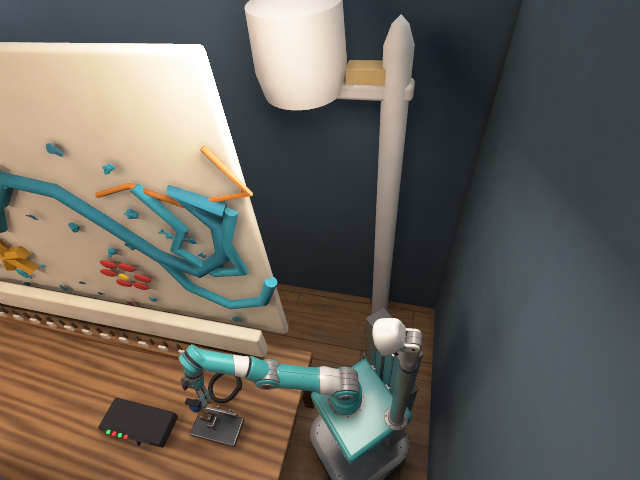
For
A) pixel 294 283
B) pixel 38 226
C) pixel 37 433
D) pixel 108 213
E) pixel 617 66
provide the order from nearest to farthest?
pixel 617 66, pixel 108 213, pixel 38 226, pixel 37 433, pixel 294 283

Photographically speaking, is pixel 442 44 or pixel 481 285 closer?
pixel 481 285

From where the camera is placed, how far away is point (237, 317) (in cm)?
170.0

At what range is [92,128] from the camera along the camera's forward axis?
1.04 meters

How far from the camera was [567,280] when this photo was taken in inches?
26.51

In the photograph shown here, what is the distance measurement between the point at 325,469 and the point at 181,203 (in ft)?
5.68

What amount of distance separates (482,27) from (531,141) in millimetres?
650

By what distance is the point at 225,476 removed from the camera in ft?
5.07

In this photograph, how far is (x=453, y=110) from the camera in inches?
63.98

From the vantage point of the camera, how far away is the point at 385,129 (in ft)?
5.02

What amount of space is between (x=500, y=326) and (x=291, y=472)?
5.618 ft

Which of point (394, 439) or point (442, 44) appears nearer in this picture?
point (442, 44)

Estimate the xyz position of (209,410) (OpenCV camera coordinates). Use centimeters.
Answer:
(-49.1, 75.8, 164.0)

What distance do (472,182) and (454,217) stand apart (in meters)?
0.30

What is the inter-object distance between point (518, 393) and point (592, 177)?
50.7 centimetres

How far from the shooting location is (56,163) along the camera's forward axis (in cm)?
119.5

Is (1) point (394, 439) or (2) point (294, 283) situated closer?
(1) point (394, 439)

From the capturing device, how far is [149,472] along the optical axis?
62.15 inches

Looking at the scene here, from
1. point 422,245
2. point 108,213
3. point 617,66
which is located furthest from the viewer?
point 422,245

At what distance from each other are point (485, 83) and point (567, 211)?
1.01 metres

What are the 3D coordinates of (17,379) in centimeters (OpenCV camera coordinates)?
(-156.9, 72.4, 191.3)

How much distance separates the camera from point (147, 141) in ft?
3.36

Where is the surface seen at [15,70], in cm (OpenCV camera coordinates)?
(-78.3, -43.6, 94.9)
